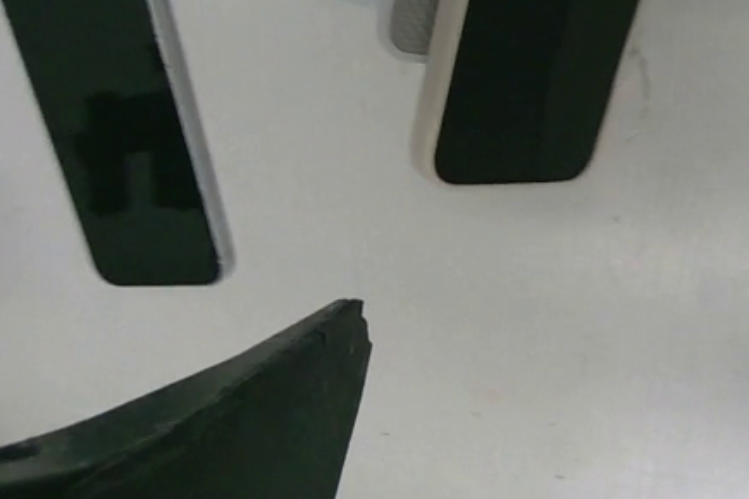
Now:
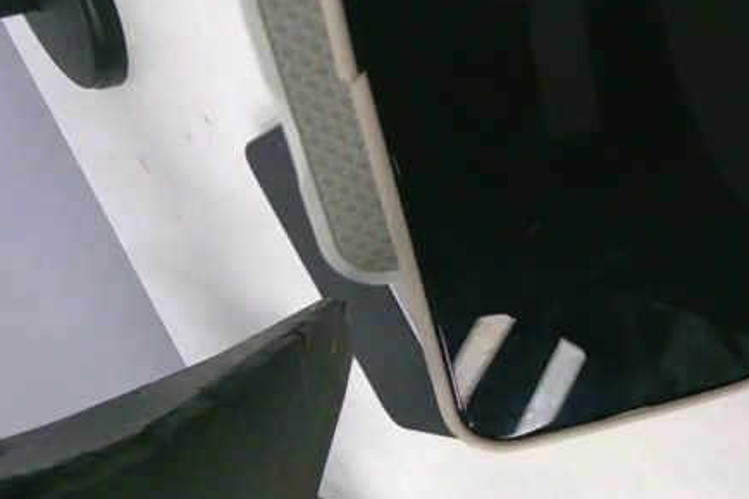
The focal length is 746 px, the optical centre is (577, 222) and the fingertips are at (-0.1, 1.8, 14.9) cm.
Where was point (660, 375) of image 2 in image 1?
[531, 164]
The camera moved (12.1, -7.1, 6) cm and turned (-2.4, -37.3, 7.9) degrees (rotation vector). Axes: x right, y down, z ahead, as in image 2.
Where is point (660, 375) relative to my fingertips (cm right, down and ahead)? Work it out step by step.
Match in image 1: (531, 164)
Lens distortion: small
Without the rotation = (531, 164) rotated by (2.4, 37.3, -7.9) degrees = (1062, 86)
Parallax in x = 1062 - 660 = 402 px
Pixels from centre = 1062 - 577 = 485 px
Depth = (focal length * move right - pixels from centre * move ahead) / parallax = (746 * 12.1 - 485 * 6) / 402 = (9026.6 - 2910) / 402 = 6116.6 / 402 = 15.2 cm
Right of the camera = (x - centre x) * depth / focal length = (660 - 577) * 15.2 / 746 = 1.7 cm
Down from the camera = (y - centre y) * depth / focal length = (375 - 222) * 15.2 / 746 = 3.1 cm
From the fingertips = (right, down, depth) - fingertips = (1.7, 3.1, 15.2) - (-0.1, 1.8, 14.9) = (1.8, 1.3, 0.3) cm
Is that point where the fingertips would close? maybe
